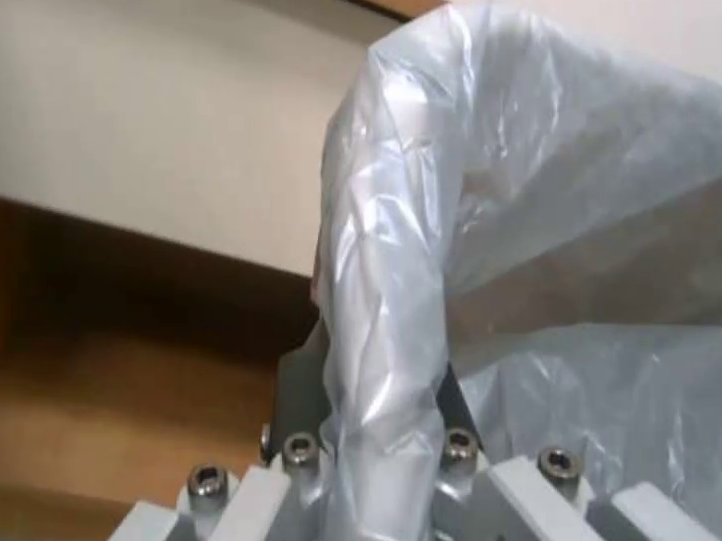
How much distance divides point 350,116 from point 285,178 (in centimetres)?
21.2

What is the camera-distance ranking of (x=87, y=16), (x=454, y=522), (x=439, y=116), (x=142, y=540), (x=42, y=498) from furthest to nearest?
(x=42, y=498), (x=87, y=16), (x=439, y=116), (x=454, y=522), (x=142, y=540)

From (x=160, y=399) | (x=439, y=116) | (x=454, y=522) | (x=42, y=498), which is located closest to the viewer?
(x=454, y=522)

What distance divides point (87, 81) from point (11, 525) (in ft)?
1.108

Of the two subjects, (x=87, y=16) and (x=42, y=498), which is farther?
(x=42, y=498)

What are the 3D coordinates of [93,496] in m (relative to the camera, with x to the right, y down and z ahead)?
(-0.249, 0.158, 0.423)

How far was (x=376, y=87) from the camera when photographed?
131 millimetres

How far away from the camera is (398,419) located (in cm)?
9.9

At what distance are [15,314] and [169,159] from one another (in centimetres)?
33.1

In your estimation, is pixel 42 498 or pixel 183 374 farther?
pixel 183 374

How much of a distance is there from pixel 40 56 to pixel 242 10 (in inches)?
4.95

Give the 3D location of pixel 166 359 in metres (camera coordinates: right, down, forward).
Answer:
(-0.241, 0.083, 0.579)

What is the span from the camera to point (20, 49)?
279 mm

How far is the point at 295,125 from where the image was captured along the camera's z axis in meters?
0.326

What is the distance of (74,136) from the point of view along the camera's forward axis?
0.991 ft

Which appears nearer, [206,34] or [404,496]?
[404,496]

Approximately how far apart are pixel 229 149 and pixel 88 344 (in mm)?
349

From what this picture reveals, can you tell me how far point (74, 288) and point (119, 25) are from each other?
1.369ft

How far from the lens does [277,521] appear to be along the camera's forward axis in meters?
0.083

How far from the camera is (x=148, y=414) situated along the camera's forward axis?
0.511m

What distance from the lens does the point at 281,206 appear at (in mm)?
344

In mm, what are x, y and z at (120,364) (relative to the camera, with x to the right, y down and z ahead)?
(-284, 83, 546)

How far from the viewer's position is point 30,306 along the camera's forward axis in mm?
540
